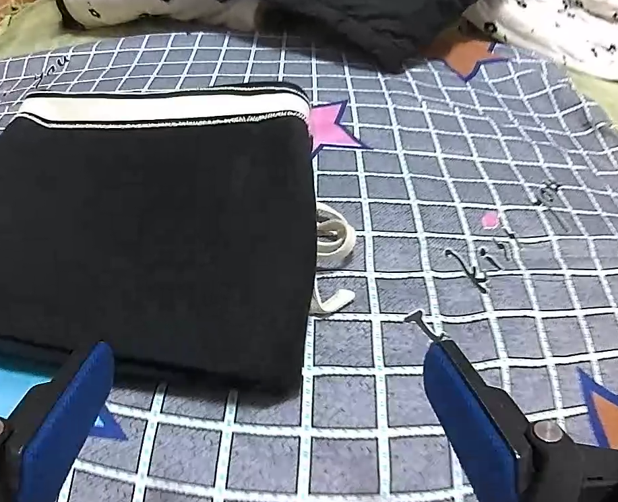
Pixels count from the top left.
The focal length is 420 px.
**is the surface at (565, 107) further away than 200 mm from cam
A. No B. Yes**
B

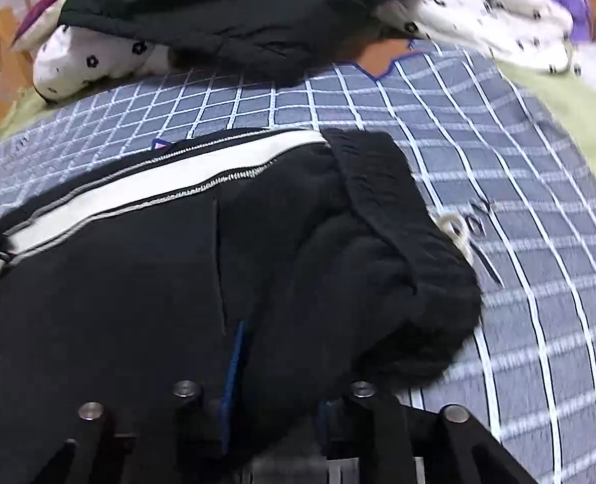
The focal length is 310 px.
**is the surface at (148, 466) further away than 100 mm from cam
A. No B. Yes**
A

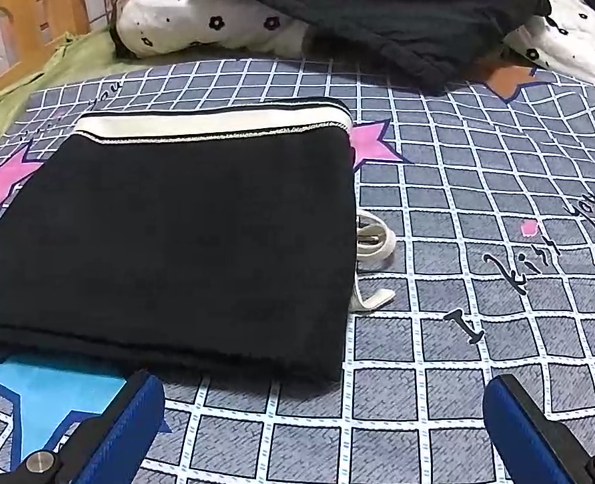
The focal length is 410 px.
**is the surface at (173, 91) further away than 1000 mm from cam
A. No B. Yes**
A

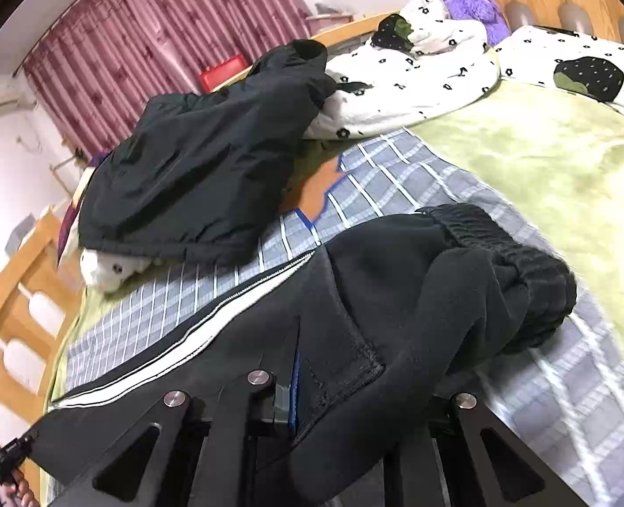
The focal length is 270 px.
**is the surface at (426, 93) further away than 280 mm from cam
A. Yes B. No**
A

